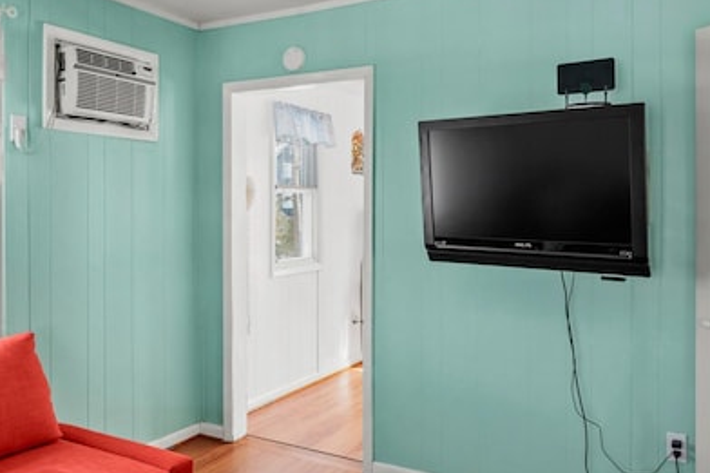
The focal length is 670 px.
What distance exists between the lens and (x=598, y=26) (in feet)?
9.75

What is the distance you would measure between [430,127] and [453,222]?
1.40 ft

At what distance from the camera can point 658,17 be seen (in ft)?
9.37

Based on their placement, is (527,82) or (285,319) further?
(285,319)

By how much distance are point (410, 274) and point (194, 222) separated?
4.90ft

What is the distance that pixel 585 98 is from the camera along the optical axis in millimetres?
2993

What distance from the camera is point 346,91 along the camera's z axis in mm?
5597

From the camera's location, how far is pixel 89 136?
3.38 m

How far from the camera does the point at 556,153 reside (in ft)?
8.68

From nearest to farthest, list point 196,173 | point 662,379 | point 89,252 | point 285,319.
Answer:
point 662,379
point 89,252
point 196,173
point 285,319

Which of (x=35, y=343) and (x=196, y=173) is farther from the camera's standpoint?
(x=196, y=173)

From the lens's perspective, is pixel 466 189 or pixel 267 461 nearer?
pixel 466 189

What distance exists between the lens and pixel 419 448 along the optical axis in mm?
3428

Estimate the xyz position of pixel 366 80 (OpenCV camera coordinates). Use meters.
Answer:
(0.06, -0.81, 3.51)

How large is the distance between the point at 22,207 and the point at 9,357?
0.79m

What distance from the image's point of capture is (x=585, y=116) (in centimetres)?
255

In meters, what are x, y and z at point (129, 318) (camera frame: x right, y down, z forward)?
(-1.24, 0.45, 3.64)

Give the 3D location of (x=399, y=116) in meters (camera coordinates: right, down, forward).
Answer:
(0.22, -0.61, 3.44)

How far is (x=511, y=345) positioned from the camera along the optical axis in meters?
3.17

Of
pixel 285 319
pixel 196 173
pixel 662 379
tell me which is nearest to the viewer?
pixel 662 379

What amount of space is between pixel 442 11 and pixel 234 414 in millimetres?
2571

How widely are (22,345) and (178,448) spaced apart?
5.00ft

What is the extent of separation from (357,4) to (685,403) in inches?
97.3
